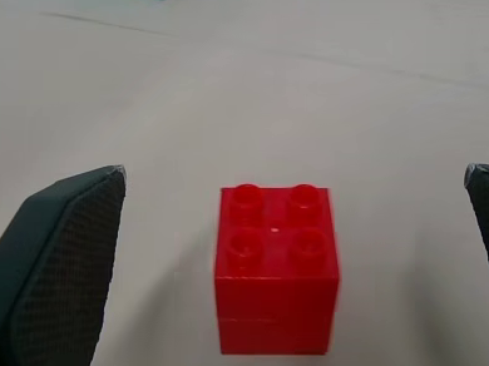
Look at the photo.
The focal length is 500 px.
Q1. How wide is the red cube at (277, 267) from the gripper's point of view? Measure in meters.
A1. 0.028 meters.

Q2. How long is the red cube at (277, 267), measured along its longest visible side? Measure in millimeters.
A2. 42 millimeters.

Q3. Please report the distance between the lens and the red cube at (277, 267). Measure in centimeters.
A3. 11.1 centimeters.

